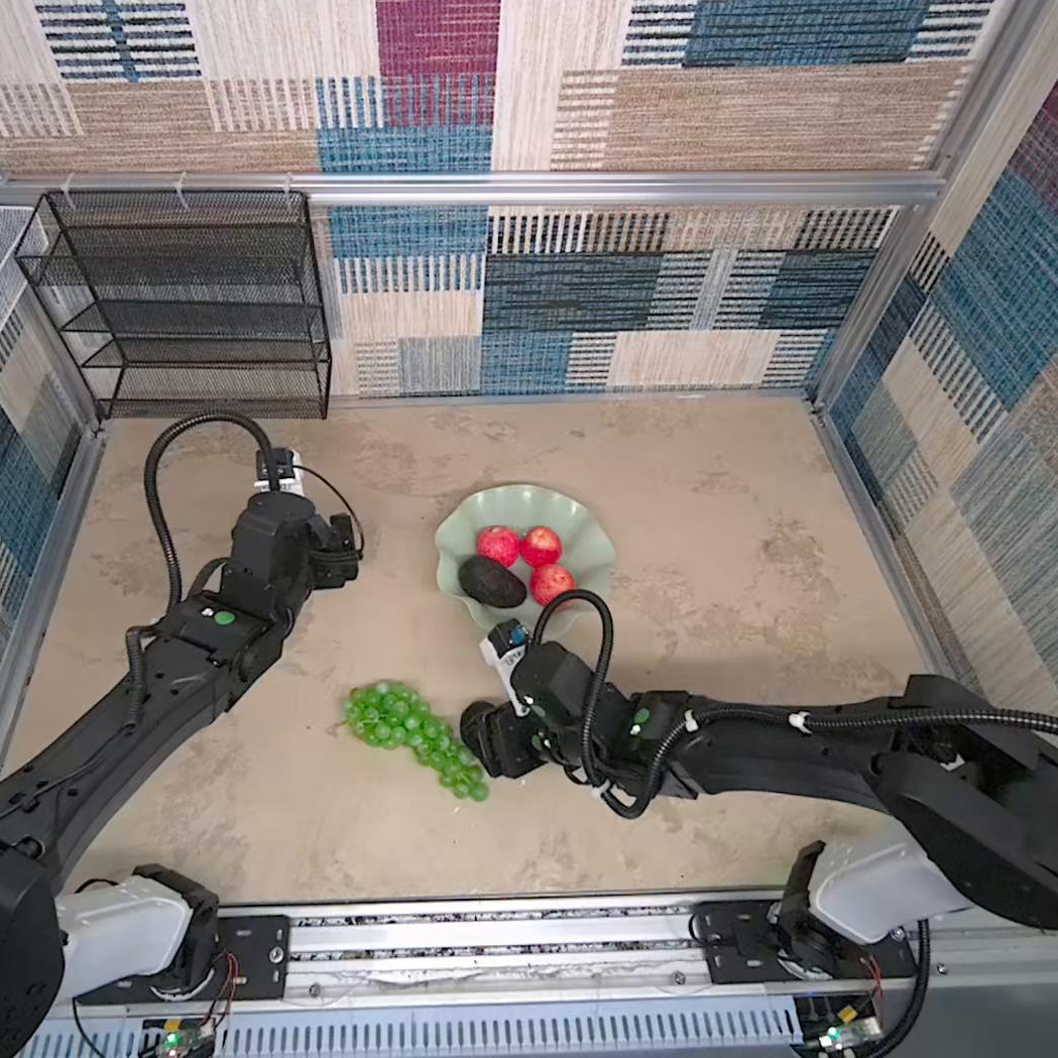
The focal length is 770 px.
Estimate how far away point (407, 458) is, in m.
1.16
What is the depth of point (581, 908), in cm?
78.2
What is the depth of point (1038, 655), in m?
0.84
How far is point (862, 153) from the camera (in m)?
0.96
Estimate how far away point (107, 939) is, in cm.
53.9
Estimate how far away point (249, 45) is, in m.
0.84
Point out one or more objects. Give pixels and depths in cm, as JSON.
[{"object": "black wire mesh shelf", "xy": [167, 305], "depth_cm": 112.1}]
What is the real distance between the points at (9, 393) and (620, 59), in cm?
89.1
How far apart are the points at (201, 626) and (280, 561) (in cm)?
8.3
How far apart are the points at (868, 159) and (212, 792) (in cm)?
110.8
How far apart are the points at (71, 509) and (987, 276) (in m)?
1.26
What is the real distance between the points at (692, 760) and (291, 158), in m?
0.81
